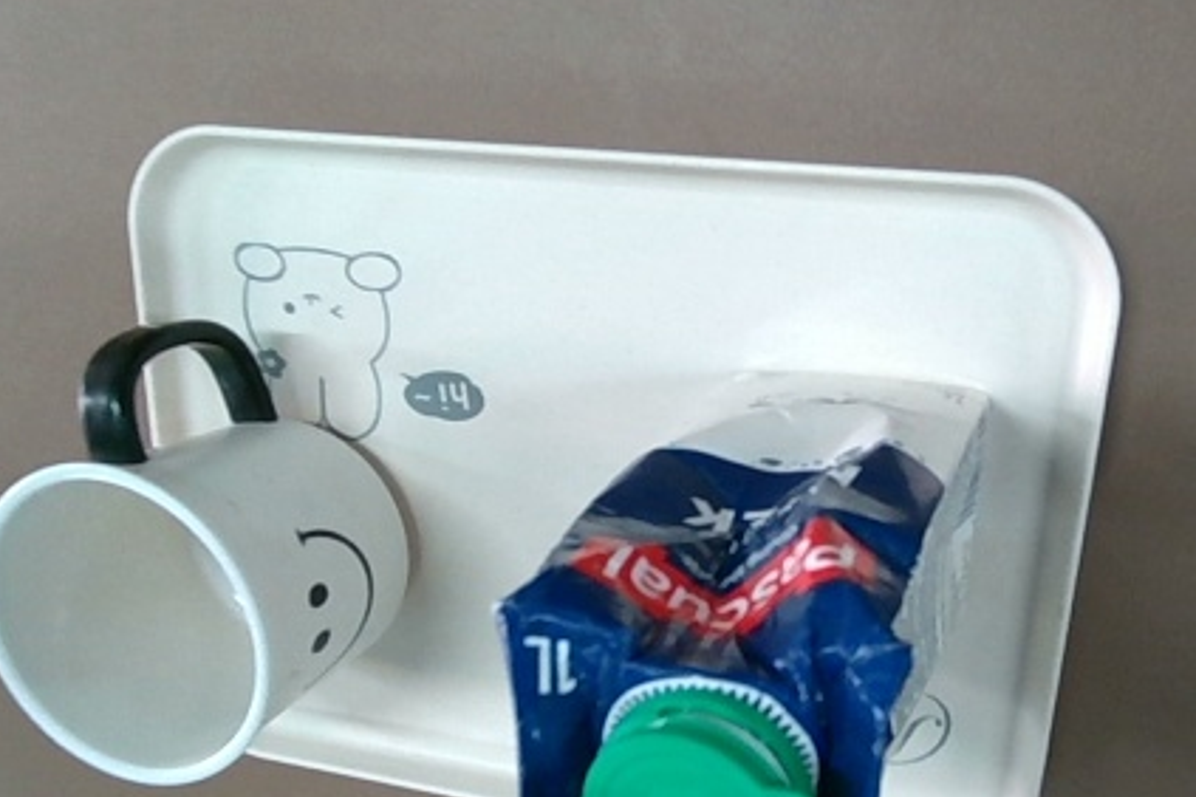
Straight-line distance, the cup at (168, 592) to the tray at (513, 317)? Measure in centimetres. approx 13.9 cm
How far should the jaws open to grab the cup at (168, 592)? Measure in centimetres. 11.3 cm, roughly.
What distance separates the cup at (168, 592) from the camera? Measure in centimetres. Maybe 34.2 cm.
